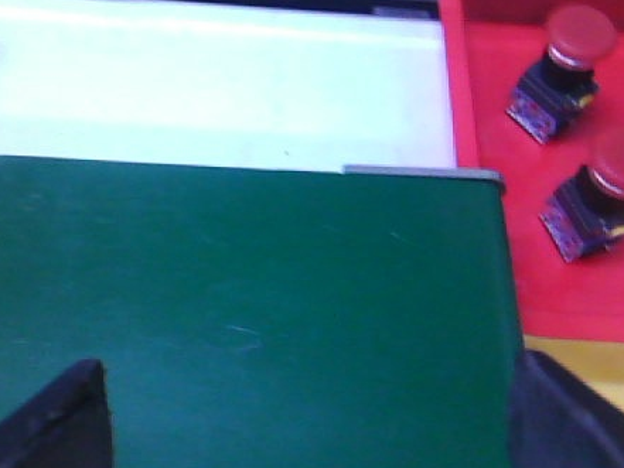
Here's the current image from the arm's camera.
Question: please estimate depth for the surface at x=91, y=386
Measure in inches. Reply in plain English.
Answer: Somewhere near 4.0 in.

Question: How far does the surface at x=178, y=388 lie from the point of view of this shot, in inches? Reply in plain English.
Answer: Depth: 11.0 in.

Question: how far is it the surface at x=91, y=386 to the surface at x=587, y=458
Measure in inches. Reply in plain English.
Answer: Best guess: 2.7 in.

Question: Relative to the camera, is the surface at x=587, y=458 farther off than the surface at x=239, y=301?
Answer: No

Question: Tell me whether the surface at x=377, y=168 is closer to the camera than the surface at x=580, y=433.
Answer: No

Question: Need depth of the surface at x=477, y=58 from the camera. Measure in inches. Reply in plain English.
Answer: The camera is 18.3 in from the surface at x=477, y=58.

